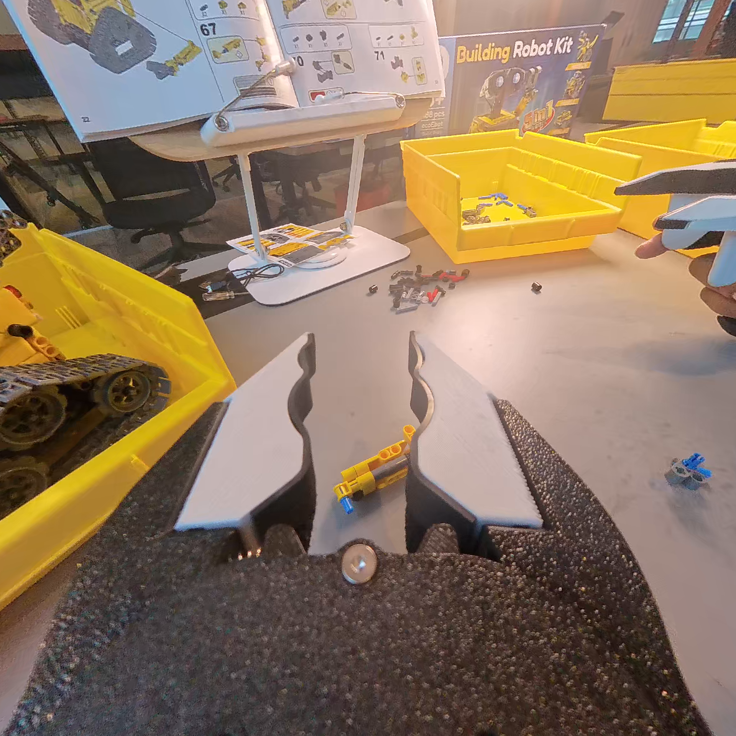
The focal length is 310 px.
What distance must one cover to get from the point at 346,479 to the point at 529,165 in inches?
23.41

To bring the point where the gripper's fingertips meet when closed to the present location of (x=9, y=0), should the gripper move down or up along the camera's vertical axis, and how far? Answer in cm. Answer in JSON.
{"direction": "up", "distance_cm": 22.0}

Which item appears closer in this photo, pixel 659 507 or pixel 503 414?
pixel 503 414

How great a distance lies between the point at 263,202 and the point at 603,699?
7.197 ft

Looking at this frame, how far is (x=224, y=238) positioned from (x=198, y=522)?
270.9 cm

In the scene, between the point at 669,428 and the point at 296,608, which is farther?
the point at 669,428

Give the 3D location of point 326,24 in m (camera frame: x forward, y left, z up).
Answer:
(0.290, 0.039, 0.323)

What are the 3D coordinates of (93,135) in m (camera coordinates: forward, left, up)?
(0.232, 0.206, 0.175)

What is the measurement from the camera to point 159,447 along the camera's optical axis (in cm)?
17.2

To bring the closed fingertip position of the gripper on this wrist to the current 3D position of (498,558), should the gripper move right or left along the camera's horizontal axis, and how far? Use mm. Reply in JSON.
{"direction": "right", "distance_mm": 24}

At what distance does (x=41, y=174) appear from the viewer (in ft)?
9.789

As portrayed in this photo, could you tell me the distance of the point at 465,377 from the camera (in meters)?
0.105

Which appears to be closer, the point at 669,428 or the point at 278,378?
the point at 278,378

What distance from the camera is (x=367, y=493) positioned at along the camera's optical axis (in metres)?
0.185

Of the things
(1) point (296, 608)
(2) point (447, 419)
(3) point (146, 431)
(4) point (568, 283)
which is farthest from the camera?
(4) point (568, 283)

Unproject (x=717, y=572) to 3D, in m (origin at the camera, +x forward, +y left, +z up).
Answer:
(0.150, -0.170, -0.100)

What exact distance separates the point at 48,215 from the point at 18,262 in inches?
150.10

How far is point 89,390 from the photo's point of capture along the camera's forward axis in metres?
0.221

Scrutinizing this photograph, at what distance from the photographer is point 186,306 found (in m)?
0.170

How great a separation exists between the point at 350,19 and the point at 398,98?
0.253 feet

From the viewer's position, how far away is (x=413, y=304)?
0.333 metres

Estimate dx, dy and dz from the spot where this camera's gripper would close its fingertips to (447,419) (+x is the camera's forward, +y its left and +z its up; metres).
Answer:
(-0.065, -0.023, -0.029)

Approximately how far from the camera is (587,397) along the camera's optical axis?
23.3 centimetres

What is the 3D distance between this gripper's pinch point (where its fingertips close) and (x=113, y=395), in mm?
195

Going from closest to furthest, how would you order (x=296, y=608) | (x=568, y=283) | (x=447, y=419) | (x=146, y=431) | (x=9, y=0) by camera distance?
(x=296, y=608) < (x=447, y=419) < (x=146, y=431) < (x=9, y=0) < (x=568, y=283)

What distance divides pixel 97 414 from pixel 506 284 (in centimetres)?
40.4

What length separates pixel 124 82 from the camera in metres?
0.231
